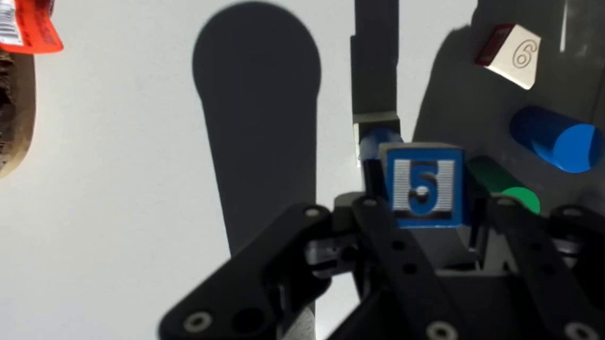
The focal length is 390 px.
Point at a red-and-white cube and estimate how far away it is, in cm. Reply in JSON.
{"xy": [508, 56], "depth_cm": 23.6}
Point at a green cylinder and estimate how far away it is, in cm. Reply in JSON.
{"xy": [492, 176], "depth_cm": 25.1}
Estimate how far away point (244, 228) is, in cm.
30.1
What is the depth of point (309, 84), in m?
0.27
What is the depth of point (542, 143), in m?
0.23
